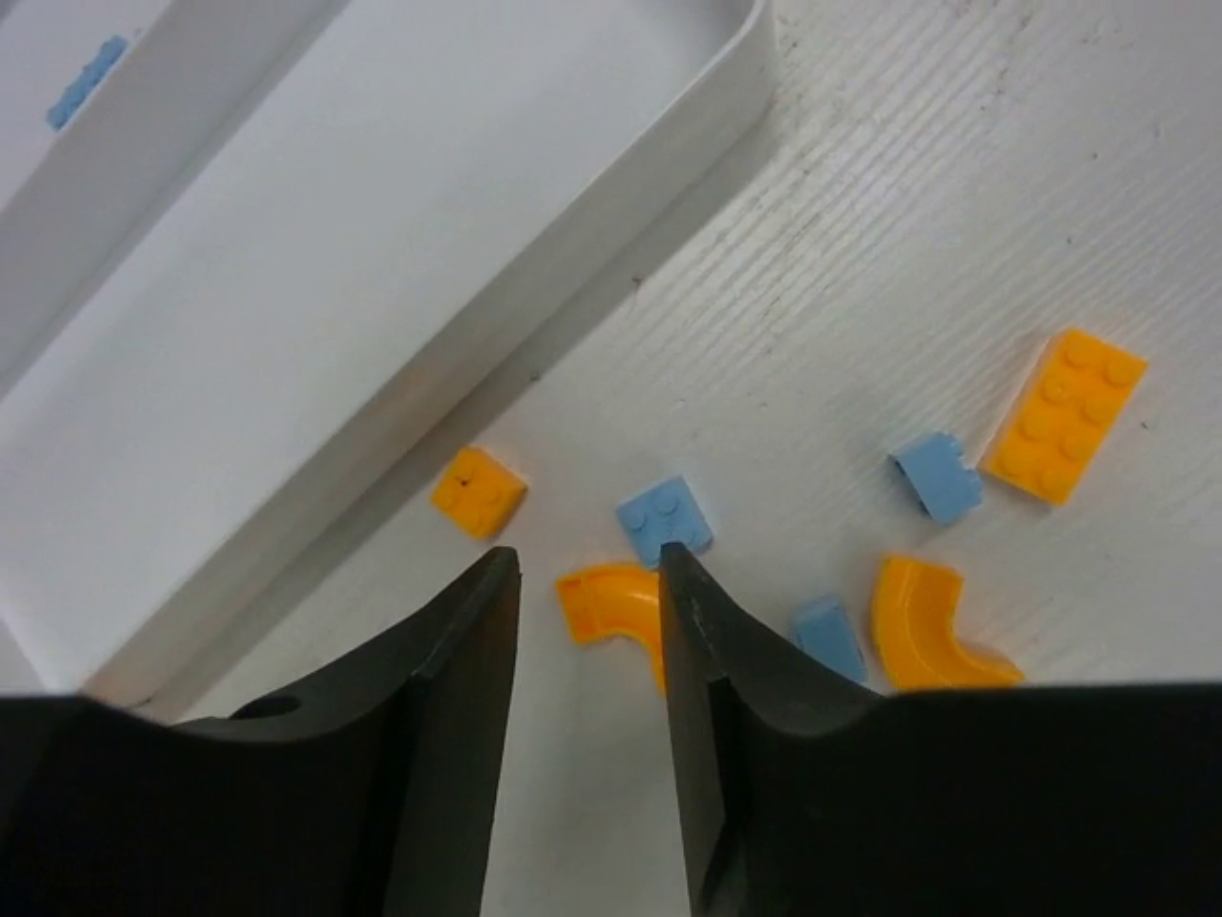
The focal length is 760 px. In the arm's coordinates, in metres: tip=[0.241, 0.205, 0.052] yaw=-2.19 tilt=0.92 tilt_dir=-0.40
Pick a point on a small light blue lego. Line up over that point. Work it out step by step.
Small light blue lego: at (659, 516)
Where the gripper would land: (627, 547)
Gap right in the image ≈ 0.008 m
Gap up in the image ≈ 0.007 m
Image right, in the arm's axes = (cos(yaw), sin(yaw)) = (cos(-2.19), sin(-2.19)) = (-0.580, -0.814)
Image up, in the arm's axes = (-sin(yaw), cos(yaw)) = (0.814, -0.580)
Move = gap right × image right + gap up × image up = 0.008 × (-0.580, -0.814) + 0.007 × (0.814, -0.580) = (0.001, -0.011) m
New position = tip + move = (0.241, 0.205) + (0.001, -0.011) = (0.242, 0.194) m
Distance to move = √(0.001² + (-0.011)²) = 0.011 m
Lined up already (within 0.02 m)? 0.011 < 0.02, so yes
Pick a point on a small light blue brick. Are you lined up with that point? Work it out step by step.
Small light blue brick: at (825, 635)
Where the gripper would land: (627, 547)
Gap right in the image ≈ 0.045 m
Gap up in the image ≈ -0.017 m
Image right, in the arm's axes = (cos(yaw), sin(yaw)) = (cos(-2.19), sin(-2.19)) = (-0.580, -0.814)
Image up, in the arm's axes = (-sin(yaw), cos(yaw)) = (0.814, -0.580)
Move = gap right × image right + gap up × image up = 0.045 × (-0.580, -0.814) + (-0.017) × (0.814, -0.580) = (-0.040, -0.027) m
New position = tip + move = (0.241, 0.205) + (-0.040, -0.027) = (0.201, 0.178) m
Distance to move = √((-0.040)² + (-0.027)²) = 0.048 m
Lined up (within 0.02 m)? 0.048 ≥ 0.02, so no
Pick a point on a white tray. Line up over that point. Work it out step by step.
White tray: at (455, 157)
Where the gripper would land: (627, 547)
Gap right in the image ≈ -0.039 m
Gap up in the image ≈ 0.095 m
Image right, in the arm's axes = (cos(yaw), sin(yaw)) = (cos(-2.19), sin(-2.19)) = (-0.580, -0.814)
Image up, in the arm's axes = (-sin(yaw), cos(yaw)) = (0.814, -0.580)
Move = gap right × image right + gap up × image up = -0.039 × (-0.580, -0.814) + 0.095 × (0.814, -0.580) = (0.100, -0.023) m
New position = tip + move = (0.241, 0.205) + (0.100, -0.023) = (0.341, 0.182) m
Distance to move = √(0.100² + (-0.023)²) = 0.103 m
Lined up already (within 0.02 m)? 0.103 ≥ 0.02, so no
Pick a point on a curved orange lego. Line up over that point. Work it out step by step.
Curved orange lego: at (923, 654)
Where the gripper would land: (627, 547)
Gap right in the image ≈ 0.064 m
Gap up in the image ≈ -0.022 m
Image right, in the arm's axes = (cos(yaw), sin(yaw)) = (cos(-2.19), sin(-2.19)) = (-0.580, -0.814)
Image up, in the arm's axes = (-sin(yaw), cos(yaw)) = (0.814, -0.580)
Move = gap right × image right + gap up × image up = 0.064 × (-0.580, -0.814) + (-0.022) × (0.814, -0.580) = (-0.055, -0.039) m
New position = tip + move = (0.241, 0.205) + (-0.055, -0.039) = (0.186, 0.166) m
Distance to move = √((-0.055)² + (-0.039)²) = 0.067 m
Lined up already (within 0.02 m)? 0.067 ≥ 0.02, so no
